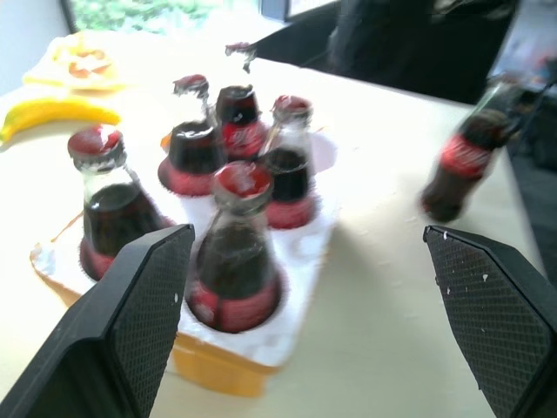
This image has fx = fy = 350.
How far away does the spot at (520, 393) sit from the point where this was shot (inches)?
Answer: 2.5 inches
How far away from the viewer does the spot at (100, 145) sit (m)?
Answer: 0.176 meters
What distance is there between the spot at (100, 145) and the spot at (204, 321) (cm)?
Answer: 11.2 centimeters
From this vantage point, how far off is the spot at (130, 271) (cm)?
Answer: 6.8 centimeters
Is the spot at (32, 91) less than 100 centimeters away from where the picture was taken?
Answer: Yep
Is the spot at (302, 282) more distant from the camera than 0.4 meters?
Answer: Nope
